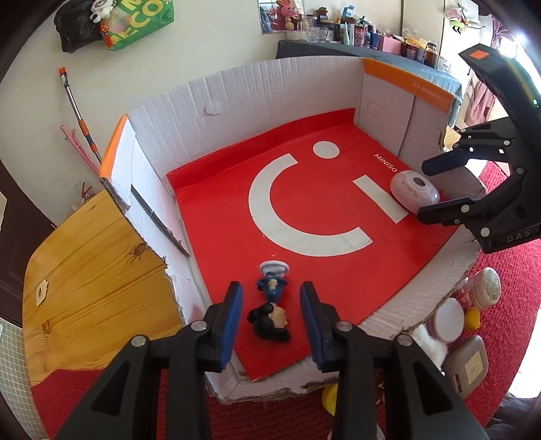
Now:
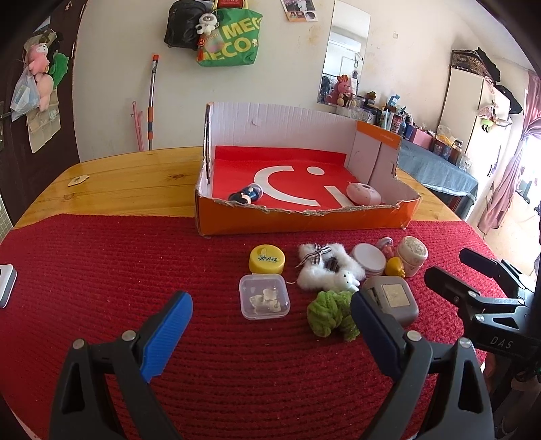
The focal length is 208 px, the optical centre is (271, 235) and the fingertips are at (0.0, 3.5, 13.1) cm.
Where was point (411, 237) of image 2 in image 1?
[487, 270]
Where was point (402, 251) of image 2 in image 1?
[480, 299]
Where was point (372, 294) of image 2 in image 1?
[455, 381]
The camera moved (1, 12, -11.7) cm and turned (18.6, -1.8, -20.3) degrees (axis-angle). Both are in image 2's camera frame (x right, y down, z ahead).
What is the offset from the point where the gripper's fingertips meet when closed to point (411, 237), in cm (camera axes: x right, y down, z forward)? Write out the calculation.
Match in image 1: (487, 270)
Lens distortion: too large to triangulate
Depth ~ 18.7 cm
Right of the camera ~ 15.2 cm
Down from the camera ~ 0.3 cm
Offset = (right, down, depth) - fingertips = (15.2, 0.3, 18.7) - (0.0, 3.5, 13.1) = (15.2, -3.2, 5.6) cm
Between the fingers? no
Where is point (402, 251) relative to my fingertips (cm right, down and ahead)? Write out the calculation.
Match in image 1: (480, 299)
Lens distortion: too large to triangulate
Depth ~ 17.8 cm
Right of the camera ~ 13.2 cm
Down from the camera ~ 1.7 cm
Offset = (right, down, depth) - fingertips = (13.2, 1.7, 17.8) - (0.0, 3.5, 13.1) = (13.2, -1.8, 4.7) cm
Between the fingers? no
